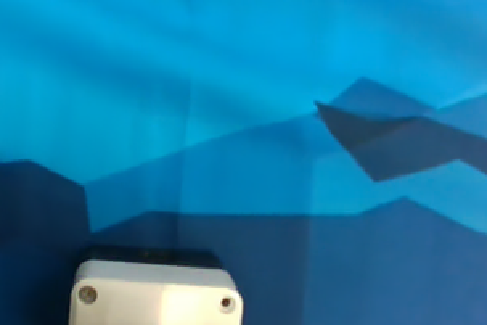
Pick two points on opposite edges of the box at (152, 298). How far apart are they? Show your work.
True size ≈ 6.9 cm
Opposite edges: (71, 298), (241, 298)
Apparent size = 241 - 71 = 170 px
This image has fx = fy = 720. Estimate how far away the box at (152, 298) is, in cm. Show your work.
Distance from the camera = focal length × true size / apparent size = 720 × 6.9 / 170 = 29.2 cm
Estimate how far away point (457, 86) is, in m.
0.358
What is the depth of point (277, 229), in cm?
36.3
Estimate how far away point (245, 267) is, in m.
0.365
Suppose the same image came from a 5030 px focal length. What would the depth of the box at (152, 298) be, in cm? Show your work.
Distance from the camera = focal length × true size / apparent size = 5030 × 6.9 / 170 = 204.2 cm
